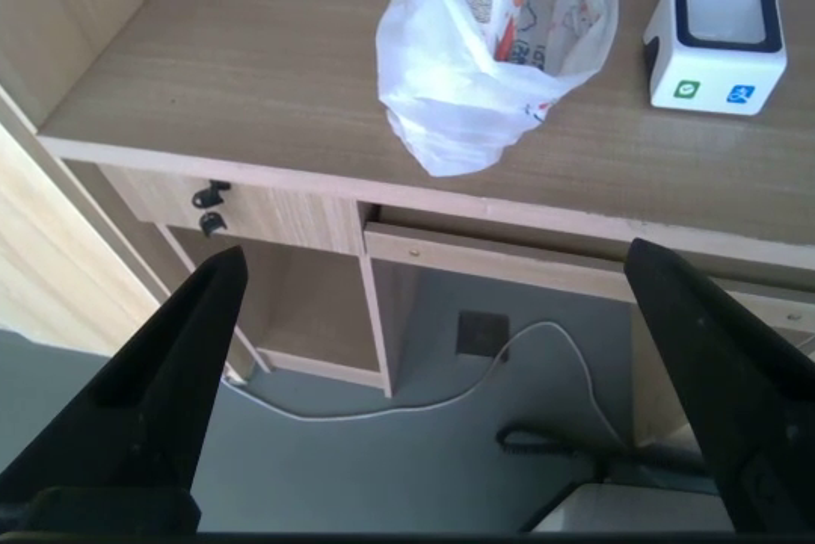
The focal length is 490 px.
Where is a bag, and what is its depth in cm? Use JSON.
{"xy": [467, 100], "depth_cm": 36.6}
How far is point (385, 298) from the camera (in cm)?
75.6
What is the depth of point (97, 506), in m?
0.065
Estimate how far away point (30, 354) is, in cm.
119.6
